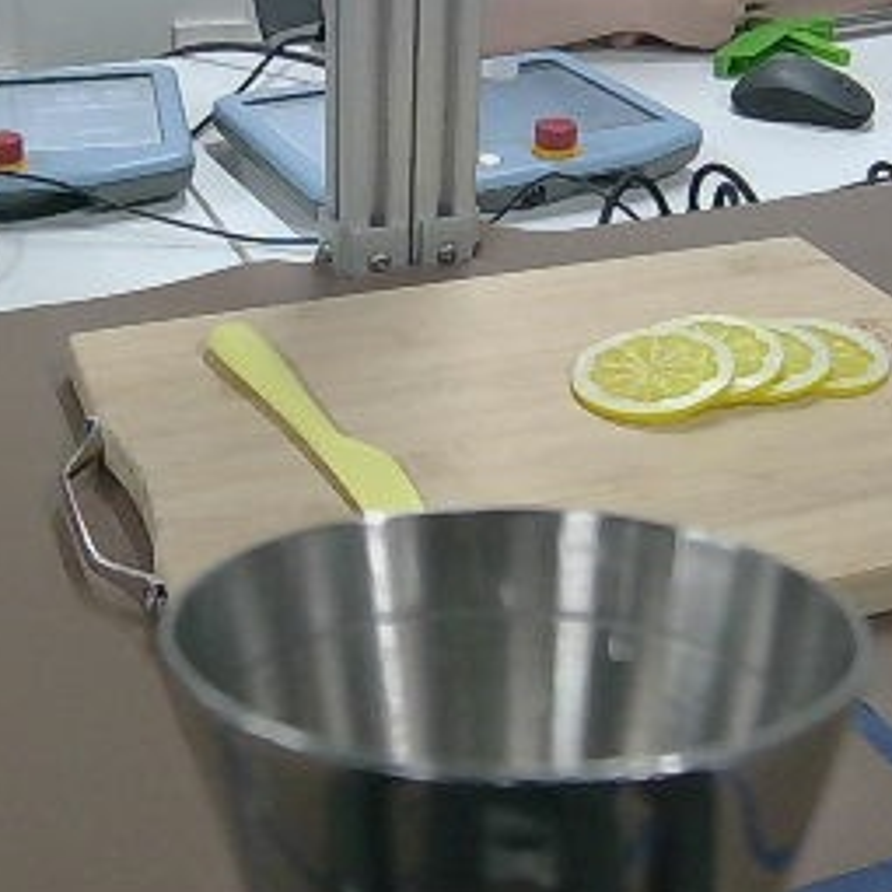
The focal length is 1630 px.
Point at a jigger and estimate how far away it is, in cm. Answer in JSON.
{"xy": [452, 690], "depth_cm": 13.6}
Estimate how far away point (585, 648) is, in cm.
13.6
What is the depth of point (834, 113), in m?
1.229
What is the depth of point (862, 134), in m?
1.214
